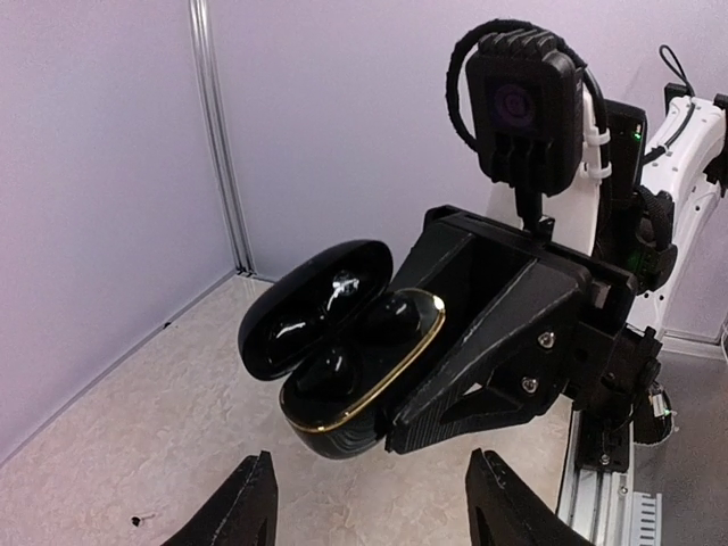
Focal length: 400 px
Prompt: Tell me the sideways distance I'd have to cover to line up with the black earbud seen at <330, 378>. Report lengths in m.
Response: 0.010 m to the left.

Prompt: find the forward offset of the black earbud seen at <330, 378> from the fingertips along the approach axis
Report lengths in m.
Response: 0.011 m.

Prompt: How much higher or lower than the tool line is the black earbud seen at <330, 378>, as seen by the wrist camera, in m?
Response: 0.023 m up.

